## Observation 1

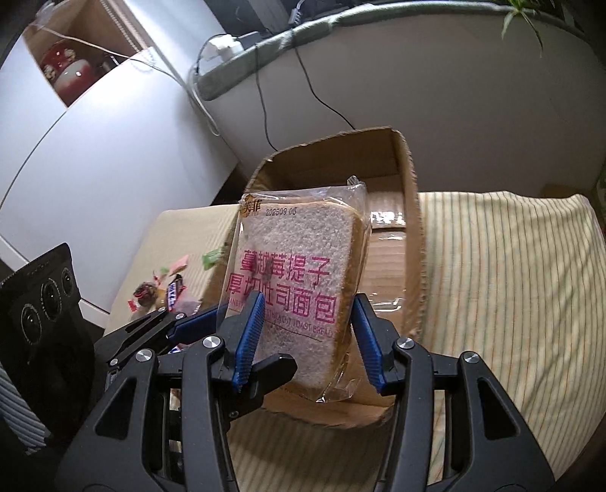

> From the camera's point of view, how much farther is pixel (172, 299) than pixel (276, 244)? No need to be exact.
0.15 m
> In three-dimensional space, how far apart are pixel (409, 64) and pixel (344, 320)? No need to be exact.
0.46 m
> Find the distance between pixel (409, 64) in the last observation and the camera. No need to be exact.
0.32 m
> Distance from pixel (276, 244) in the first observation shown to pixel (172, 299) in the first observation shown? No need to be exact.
0.24 m
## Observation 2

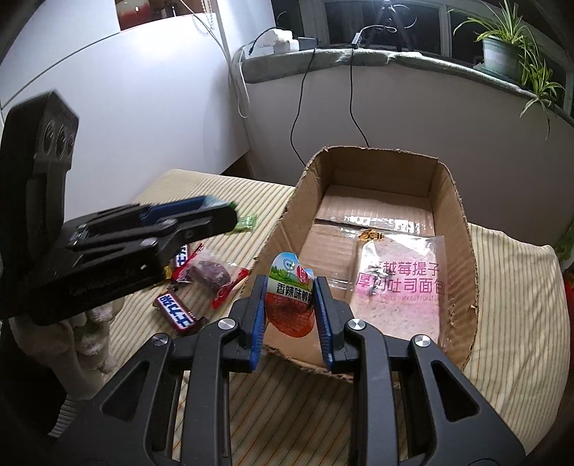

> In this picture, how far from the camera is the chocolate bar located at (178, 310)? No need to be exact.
0.20 m
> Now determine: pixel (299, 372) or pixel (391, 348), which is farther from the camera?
pixel (299, 372)
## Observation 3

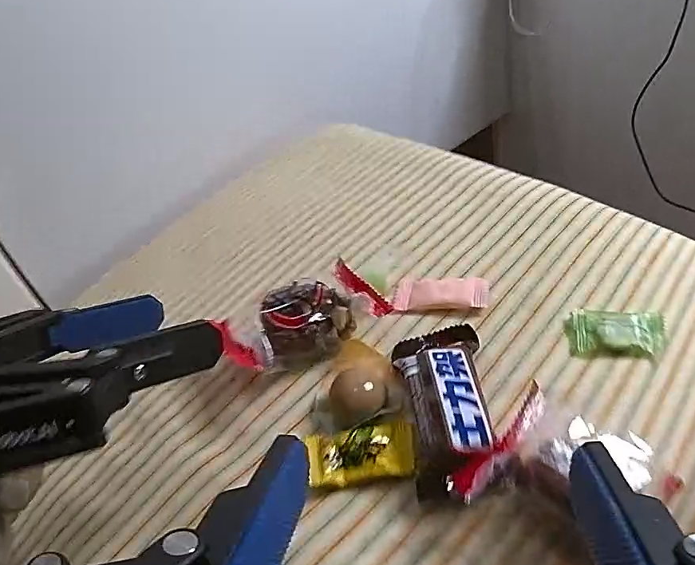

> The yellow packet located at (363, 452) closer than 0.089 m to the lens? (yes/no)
no
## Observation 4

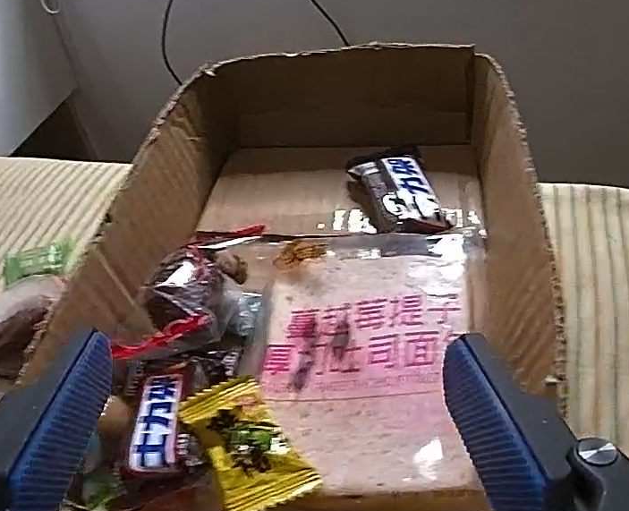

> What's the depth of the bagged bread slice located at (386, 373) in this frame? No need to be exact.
0.18 m
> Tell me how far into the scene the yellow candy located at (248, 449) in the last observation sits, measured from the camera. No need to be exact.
0.16 m
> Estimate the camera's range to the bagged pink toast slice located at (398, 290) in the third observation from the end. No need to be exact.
0.15 m
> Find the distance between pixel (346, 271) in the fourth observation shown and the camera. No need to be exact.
0.21 m
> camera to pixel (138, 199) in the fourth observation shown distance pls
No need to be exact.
0.25 m
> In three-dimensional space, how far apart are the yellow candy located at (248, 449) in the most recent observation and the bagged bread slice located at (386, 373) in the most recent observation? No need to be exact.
0.05 m
